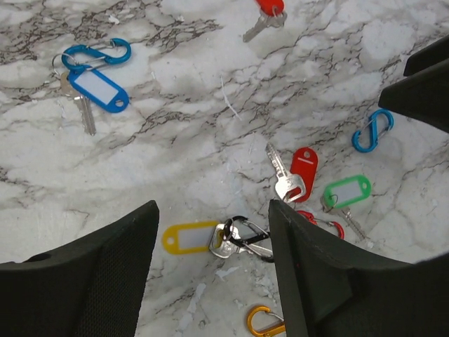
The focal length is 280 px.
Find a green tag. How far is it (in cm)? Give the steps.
Position in the image: (351, 189)
Edge pixels: (343, 179), (351, 203)
Apparent size = √((351 − 343)² + (203 − 179)²) = 25 px
Physical size ≈ 2.3 cm
Distance from the camera = focal length × physical size / apparent size = 280 × 2.3 / 25 = 25.8 cm
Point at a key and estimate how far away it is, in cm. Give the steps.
Position in the image: (289, 182)
Edge pixels: (268, 143), (296, 199)
Apparent size = √((296 − 268)² + (199 − 143)²) = 63 px
Physical size ≈ 5.2 cm
Distance from the camera = focal length × physical size / apparent size = 280 × 5.2 / 63 = 23.1 cm
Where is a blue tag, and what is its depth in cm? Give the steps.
Position in the image: (105, 93)
Edge pixels: (76, 73), (125, 107)
Apparent size = √((125 − 76)² + (107 − 73)²) = 60 px
Physical size ≈ 4.5 cm
Distance from the camera = focal length × physical size / apparent size = 280 × 4.5 / 60 = 21.0 cm
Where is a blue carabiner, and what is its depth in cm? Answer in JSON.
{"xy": [374, 137], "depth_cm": 25.2}
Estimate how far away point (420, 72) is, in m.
0.148
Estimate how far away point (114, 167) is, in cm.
20.7
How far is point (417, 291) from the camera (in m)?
0.040
